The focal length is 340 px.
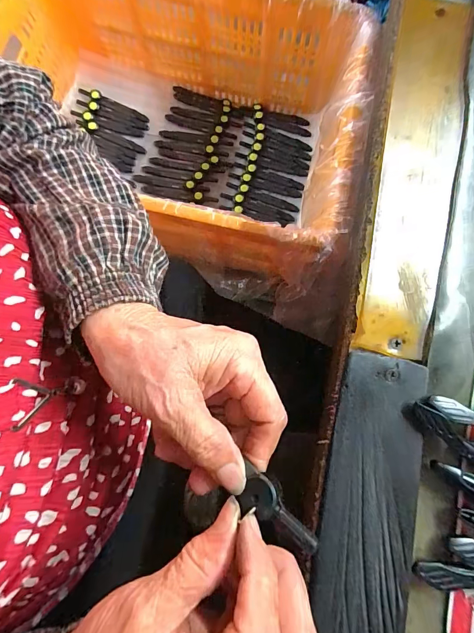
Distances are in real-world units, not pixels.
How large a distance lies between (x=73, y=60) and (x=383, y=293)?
709mm

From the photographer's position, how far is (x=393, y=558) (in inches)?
7.57

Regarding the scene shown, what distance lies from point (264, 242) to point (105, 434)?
0.247 meters

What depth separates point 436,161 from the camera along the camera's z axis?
228mm

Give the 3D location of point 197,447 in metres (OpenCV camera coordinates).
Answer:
(-0.018, 0.063, 0.178)

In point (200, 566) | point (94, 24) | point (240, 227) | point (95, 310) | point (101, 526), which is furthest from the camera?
point (94, 24)

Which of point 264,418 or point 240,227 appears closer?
point 264,418

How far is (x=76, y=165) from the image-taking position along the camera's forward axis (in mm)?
240

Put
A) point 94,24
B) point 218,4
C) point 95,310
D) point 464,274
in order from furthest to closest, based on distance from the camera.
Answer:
1. point 94,24
2. point 218,4
3. point 464,274
4. point 95,310

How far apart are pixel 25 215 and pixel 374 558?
28.1cm

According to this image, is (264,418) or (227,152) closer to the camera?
(264,418)

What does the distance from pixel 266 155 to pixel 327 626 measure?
0.598 metres

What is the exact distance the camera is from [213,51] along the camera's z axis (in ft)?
1.738

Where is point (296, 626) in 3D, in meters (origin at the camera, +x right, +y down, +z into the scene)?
(0.025, 0.123, 0.151)

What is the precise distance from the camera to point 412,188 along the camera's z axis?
22.5 cm

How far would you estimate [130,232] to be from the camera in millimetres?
208

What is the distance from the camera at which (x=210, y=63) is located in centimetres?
55.5

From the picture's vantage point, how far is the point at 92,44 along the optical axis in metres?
0.569

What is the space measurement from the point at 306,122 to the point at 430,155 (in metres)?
0.441

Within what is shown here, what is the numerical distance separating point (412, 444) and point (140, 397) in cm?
15.2

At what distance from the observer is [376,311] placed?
0.216 meters

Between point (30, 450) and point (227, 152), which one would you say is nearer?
point (30, 450)

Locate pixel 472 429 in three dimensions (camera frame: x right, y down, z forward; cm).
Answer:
(13.9, 6.5, 20.2)
